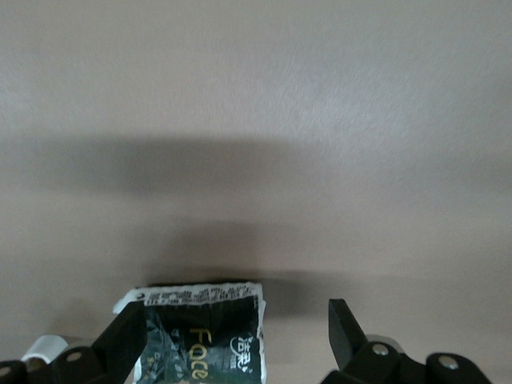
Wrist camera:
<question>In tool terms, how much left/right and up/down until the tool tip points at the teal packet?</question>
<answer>Left 0.6 inches, down 0.2 inches</answer>
